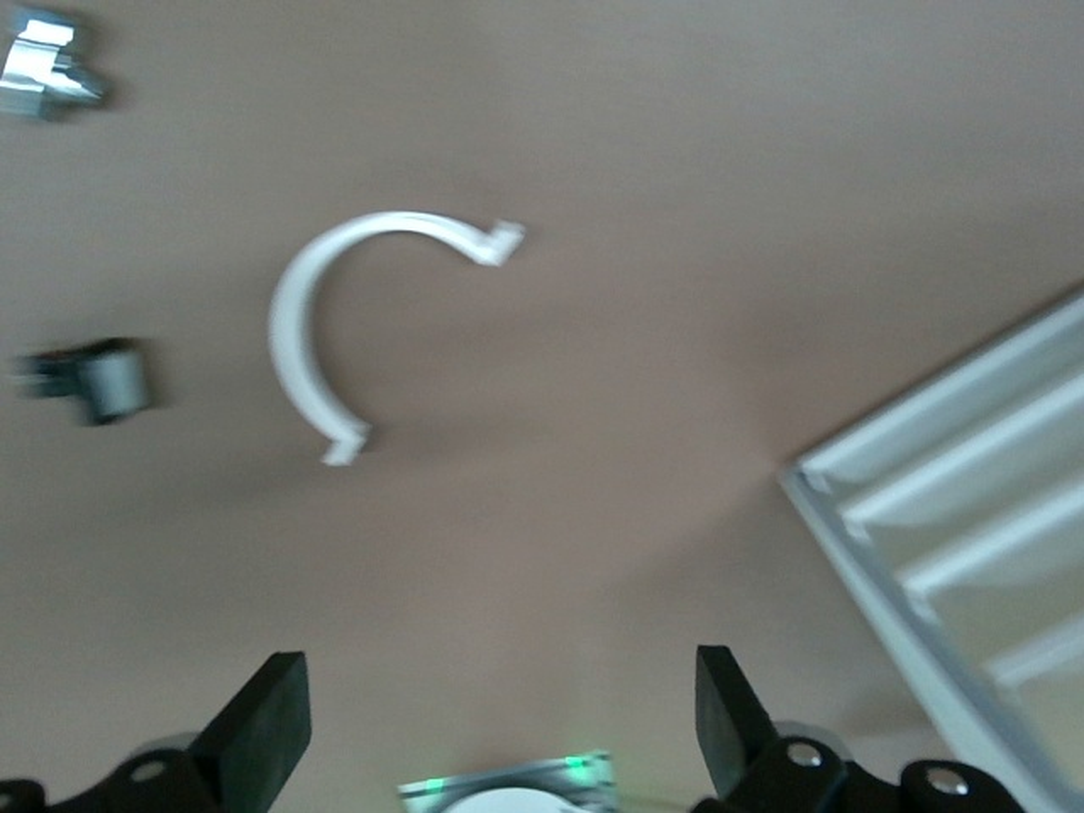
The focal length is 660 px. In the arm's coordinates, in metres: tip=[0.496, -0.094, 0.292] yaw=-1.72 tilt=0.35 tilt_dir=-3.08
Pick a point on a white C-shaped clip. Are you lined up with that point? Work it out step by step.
White C-shaped clip: at (295, 295)
Going straight down, the gripper lands at: (495, 322)
Gap right in the picture ≈ -0.122 m
Gap up in the picture ≈ 0.028 m
Picture right, in the arm's axes = (cos(yaw), sin(yaw)) = (cos(-1.72), sin(-1.72)) = (-0.149, -0.989)
Picture up, in the arm's axes = (-sin(yaw), cos(yaw)) = (0.989, -0.149)
Move = gap right × picture right + gap up × picture up = -0.122 × (-0.149, -0.989) + 0.028 × (0.989, -0.149) = (0.046, 0.116) m
New position = tip + move = (0.496, -0.094) + (0.046, 0.116) = (0.542, 0.022) m
Distance to move = √(0.046² + 0.116²) = 0.125 m
Lined up (within 0.02 m)? 0.125 ≥ 0.02, so no
